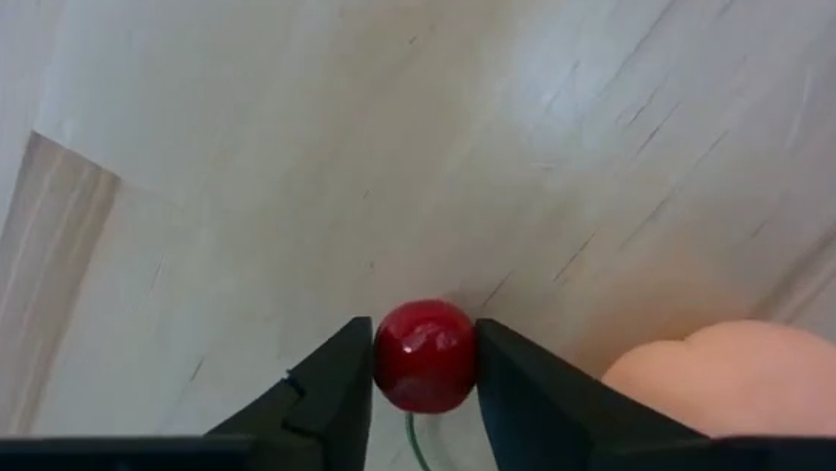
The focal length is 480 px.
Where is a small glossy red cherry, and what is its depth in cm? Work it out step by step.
Position in the image: (423, 352)
Edge pixels: (425, 299), (425, 412)
Span in the image = 412 − 299 = 113 px
True span ≈ 2.4 cm
Depth = focal length × true span / span in the image = 480 × 2.4 / 113 = 10.2 cm
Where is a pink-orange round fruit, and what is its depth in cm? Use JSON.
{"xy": [732, 376], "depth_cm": 9.0}
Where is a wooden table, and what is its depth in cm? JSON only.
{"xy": [272, 159], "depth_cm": 10.8}
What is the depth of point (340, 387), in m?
0.071
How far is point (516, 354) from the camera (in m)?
0.084
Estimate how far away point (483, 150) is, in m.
0.104
